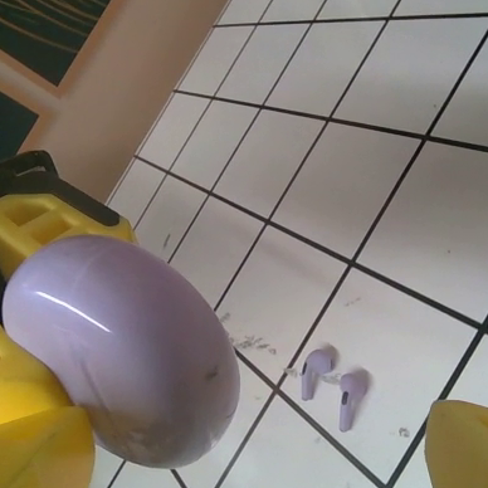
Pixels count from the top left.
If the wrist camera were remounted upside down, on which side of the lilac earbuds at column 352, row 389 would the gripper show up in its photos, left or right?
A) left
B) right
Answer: B
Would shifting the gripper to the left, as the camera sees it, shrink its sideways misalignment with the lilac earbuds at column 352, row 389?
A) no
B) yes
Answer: A
